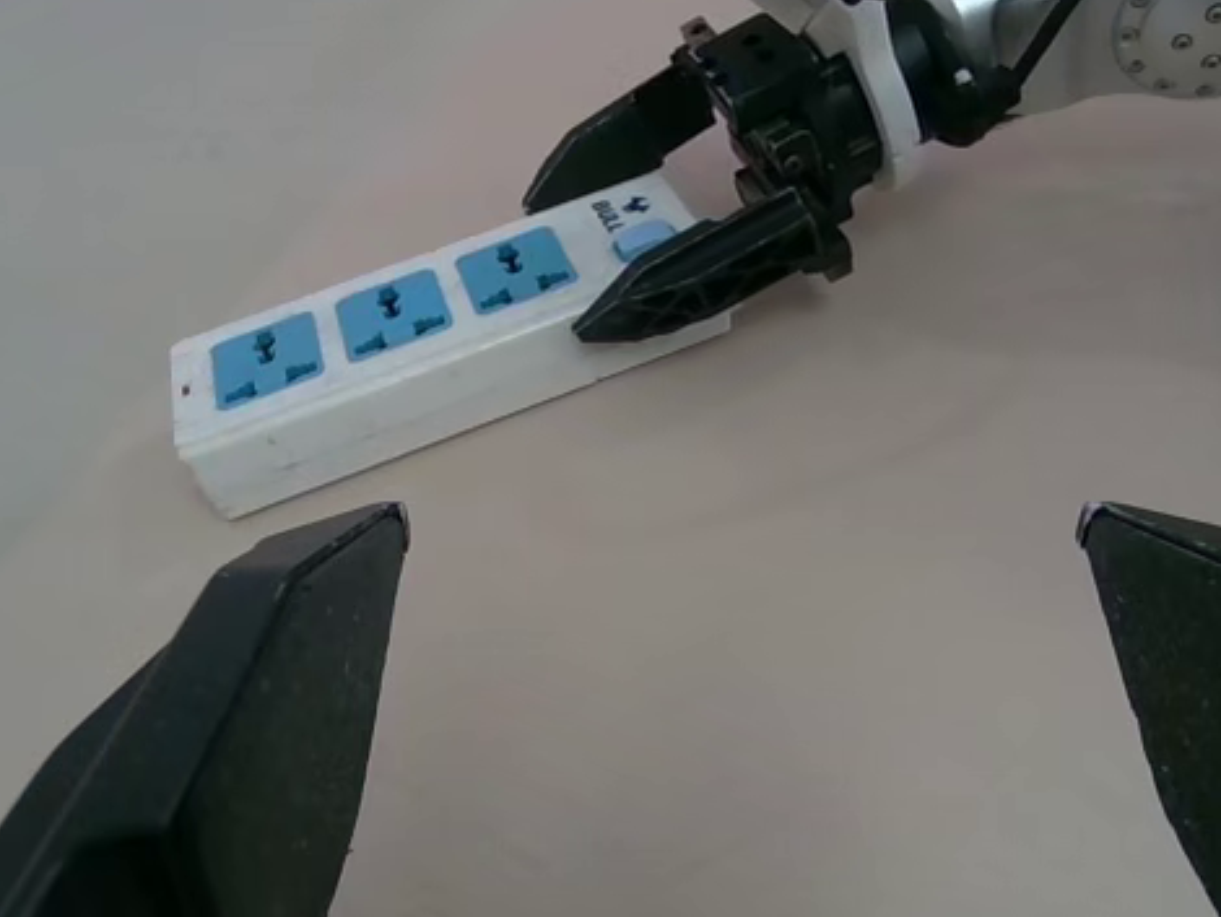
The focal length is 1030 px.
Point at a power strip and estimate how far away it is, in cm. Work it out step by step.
Location: (294, 396)
Edge pixels: (174, 442), (610, 280)
Span in pixels = √((610 − 174)² + (442 − 280)²) = 465 px
Actual span ≈ 13.4 cm
Distance from the camera = focal length × actual span / span in pixels = 1030 × 13.4 / 465 = 29.7 cm
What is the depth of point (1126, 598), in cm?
9.5
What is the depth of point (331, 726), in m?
0.081
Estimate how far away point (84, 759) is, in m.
0.061
